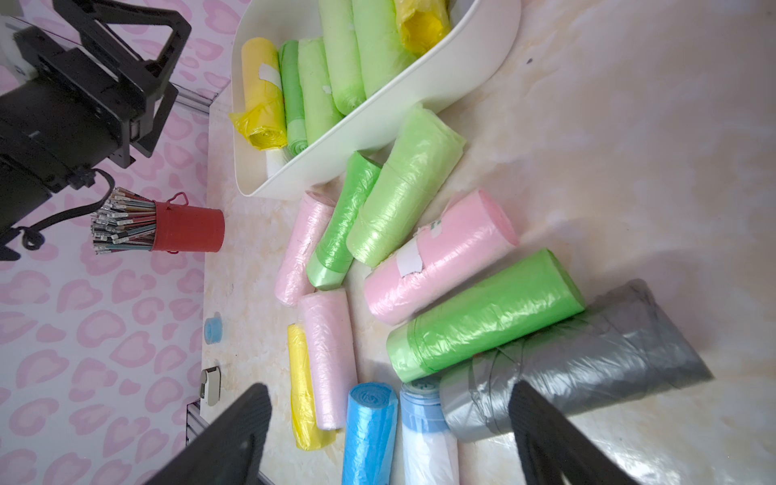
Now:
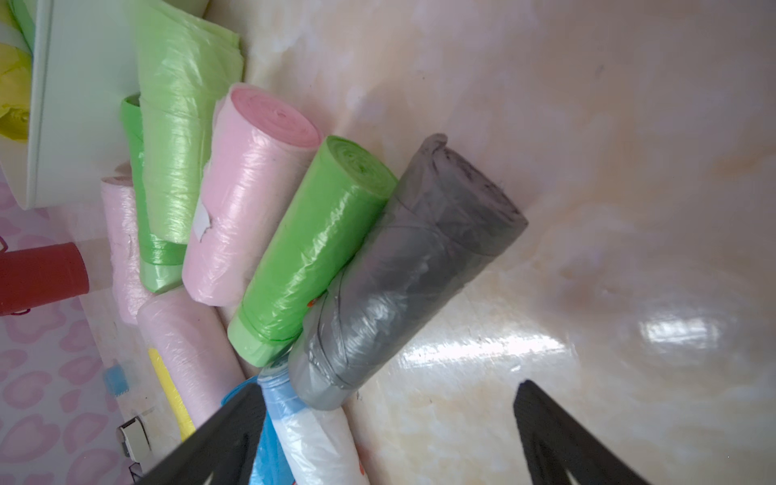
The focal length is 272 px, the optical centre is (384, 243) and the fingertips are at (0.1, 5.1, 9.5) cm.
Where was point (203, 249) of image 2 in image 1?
[401, 282]
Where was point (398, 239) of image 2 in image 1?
[603, 349]
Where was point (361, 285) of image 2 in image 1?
[547, 364]
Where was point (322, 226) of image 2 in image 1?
[519, 306]
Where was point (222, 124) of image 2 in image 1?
[461, 211]
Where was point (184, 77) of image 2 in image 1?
[427, 163]
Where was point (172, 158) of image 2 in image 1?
[387, 207]
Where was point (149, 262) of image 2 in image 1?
[322, 263]
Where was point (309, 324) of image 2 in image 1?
[479, 372]
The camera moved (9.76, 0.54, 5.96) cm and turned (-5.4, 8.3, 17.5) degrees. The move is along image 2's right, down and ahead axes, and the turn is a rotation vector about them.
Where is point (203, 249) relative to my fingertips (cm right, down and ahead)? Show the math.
In image 1: (401, 282)
Lens distortion: small
Without the rotation = (401, 282) rotated by (5.4, -8.3, -17.5) degrees = (369, 256)
Disparity in x = 369 - 203 = 166 px
Pixels from centre = 369 - 384 = -15 px
Depth = (focal length * move right - pixels from centre * move ahead) / disparity = (272 * 9.76 - (-15) * 5.96) / 166 = (2654.72 - (-89.4)) / 166 = 2744.12 / 166 = 16.5 cm
Right of the camera = (x - centre x) * depth / focal length = (203 - 384) * 16.5 / 272 = -11.0 cm
Down from the camera = (y - centre y) * depth / focal length = (249 - 243) * 16.5 / 272 = 0.4 cm
From the fingertips = (right, down, depth) - fingertips = (-11.0, 0.4, 16.5) - (0.1, 5.1, 9.5) = (-11.1, -4.7, 7.0) cm
Between the fingers? no
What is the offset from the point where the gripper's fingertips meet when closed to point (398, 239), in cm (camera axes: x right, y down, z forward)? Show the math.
In image 1: (603, 349)
Lens distortion: small
Without the rotation = (603, 349) rotated by (5.4, -8.3, -17.5) degrees = (556, 256)
Disparity in x = 556 - 398 = 158 px
Pixels from centre = 556 - 384 = 172 px
Depth = (focal length * move right - pixels from centre * move ahead) / disparity = (272 * 9.76 - 172 * 5.96) / 158 = (2654.72 - 1025.12) / 158 = 1629.6 / 158 = 10.3 cm
Right of the camera = (x - centre x) * depth / focal length = (398 - 384) * 10.3 / 272 = 0.5 cm
Down from the camera = (y - centre y) * depth / focal length = (239 - 243) * 10.3 / 272 = -0.2 cm
From the fingertips = (right, down, depth) - fingertips = (0.5, -0.2, 10.3) - (0.1, 5.1, 9.5) = (0.4, -5.3, 0.8) cm
Between the fingers? no
